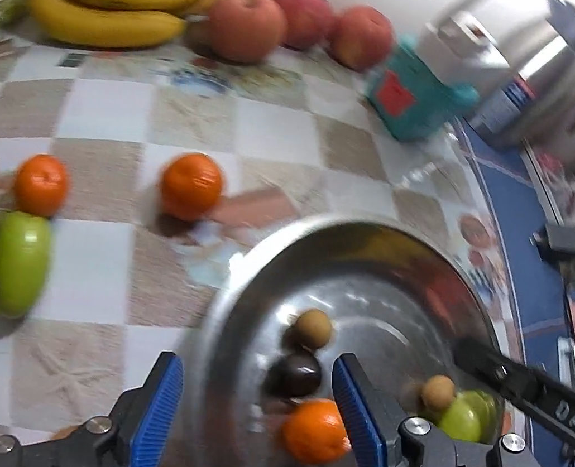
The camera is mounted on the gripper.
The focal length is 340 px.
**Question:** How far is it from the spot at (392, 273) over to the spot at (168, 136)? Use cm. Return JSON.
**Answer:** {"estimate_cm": 18.8}

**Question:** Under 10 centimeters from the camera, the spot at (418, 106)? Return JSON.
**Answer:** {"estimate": false}

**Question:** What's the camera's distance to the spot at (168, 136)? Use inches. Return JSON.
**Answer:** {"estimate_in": 8.9}

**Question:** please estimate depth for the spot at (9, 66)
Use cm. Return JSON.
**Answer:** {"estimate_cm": 19.8}

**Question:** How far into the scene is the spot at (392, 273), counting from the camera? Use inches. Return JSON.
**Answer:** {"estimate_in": 9.5}

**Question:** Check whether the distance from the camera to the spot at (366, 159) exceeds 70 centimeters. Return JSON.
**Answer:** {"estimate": false}

